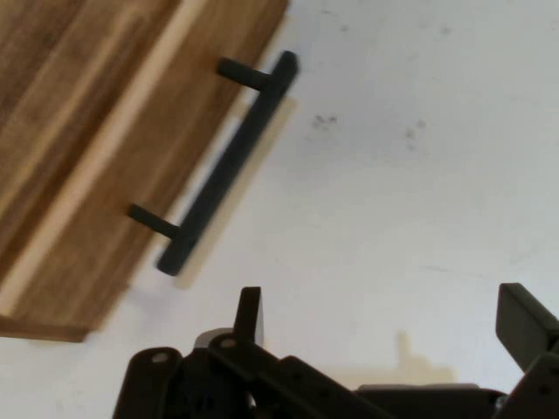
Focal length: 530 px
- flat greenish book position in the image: no flat greenish book in view
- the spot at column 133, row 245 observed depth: 40.0 centimetres
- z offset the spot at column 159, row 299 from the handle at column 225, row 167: 5.9 centimetres
